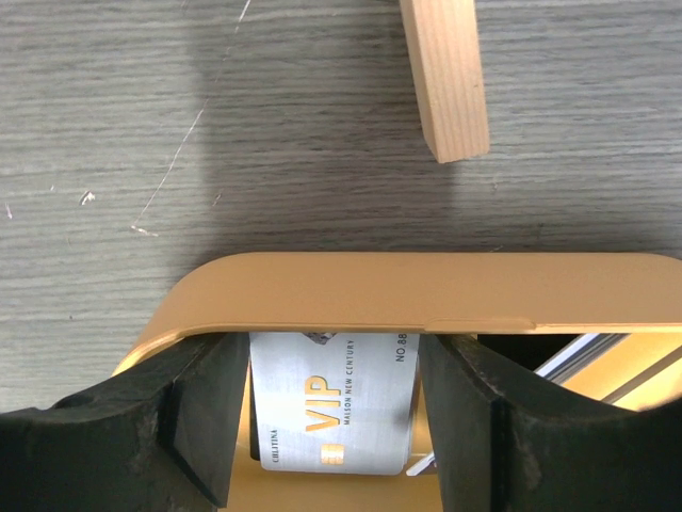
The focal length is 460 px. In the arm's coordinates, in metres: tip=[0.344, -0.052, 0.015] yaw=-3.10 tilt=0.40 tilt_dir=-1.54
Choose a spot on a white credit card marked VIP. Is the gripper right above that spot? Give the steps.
White credit card marked VIP: at (331, 386)
Where the gripper would land: (334, 317)
Error right in the picture ≈ -0.001 m
Error up in the picture ≈ -0.024 m
Picture right, in the arm's axes = (cos(yaw), sin(yaw)) = (cos(-3.10), sin(-3.10)) = (-0.999, -0.042)
Picture up, in the arm's axes = (-sin(yaw), cos(yaw)) = (0.042, -0.999)
Move = error right · picture right + error up · picture up = -0.001 · (-0.999, -0.042) + (-0.024) · (0.042, -0.999) = (0.000, 0.024) m
New position = tip + move = (0.344, -0.052) + (0.000, 0.024) = (0.344, -0.028) m
Distance to move = √(0.000² + 0.024²) = 0.024 m
Lined up (within 0.02 m)? 0.024 ≥ 0.02, so no
